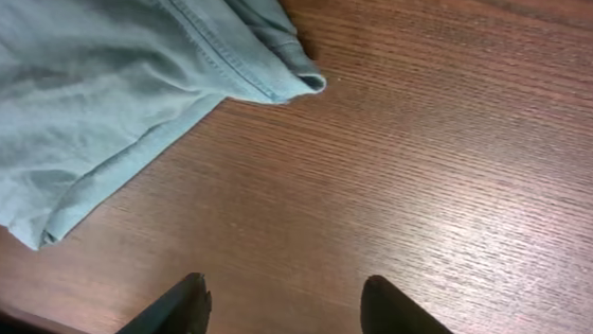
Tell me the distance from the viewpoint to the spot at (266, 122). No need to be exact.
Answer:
18 cm
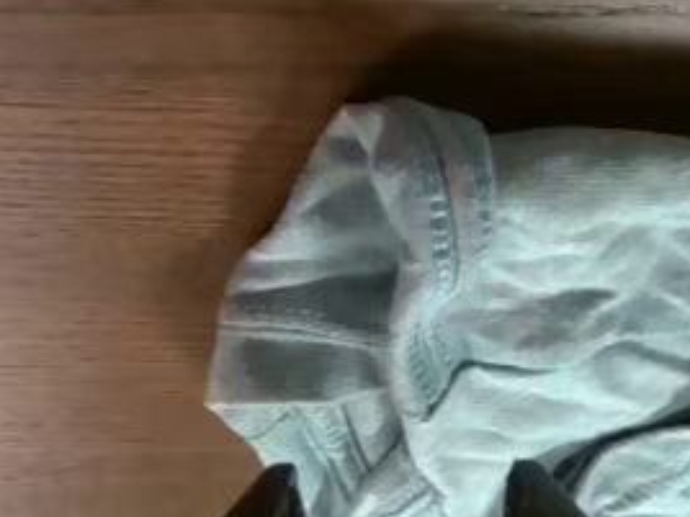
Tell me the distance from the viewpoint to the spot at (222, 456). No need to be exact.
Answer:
20 cm
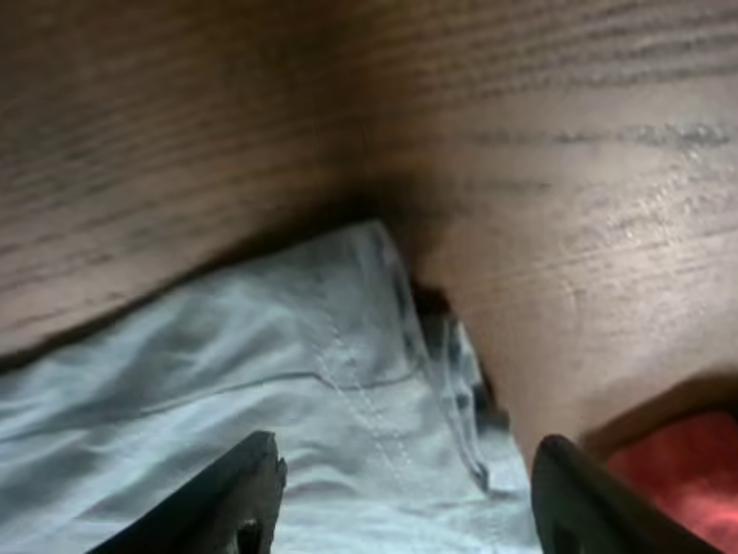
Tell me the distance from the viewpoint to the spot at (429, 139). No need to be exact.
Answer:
9 cm
